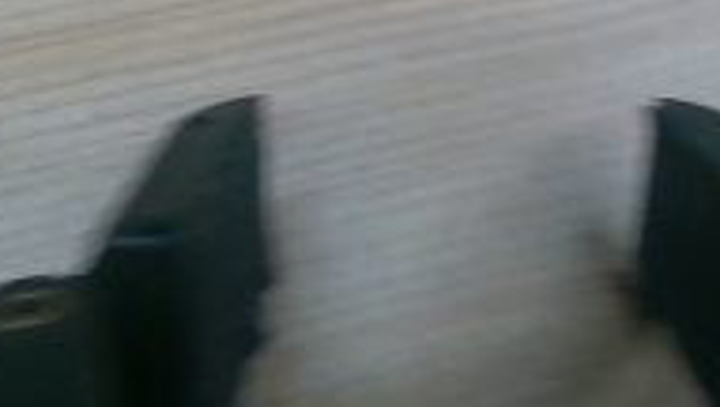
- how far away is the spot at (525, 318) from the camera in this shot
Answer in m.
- Approximately 0.104 m
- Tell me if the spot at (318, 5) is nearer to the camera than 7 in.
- Yes
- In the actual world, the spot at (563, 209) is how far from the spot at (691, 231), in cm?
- Approximately 3.0 cm
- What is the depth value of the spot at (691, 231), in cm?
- Approximately 8.1 cm
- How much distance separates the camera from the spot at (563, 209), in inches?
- Approximately 4.3 in
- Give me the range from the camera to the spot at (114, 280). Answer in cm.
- Approximately 6.8 cm
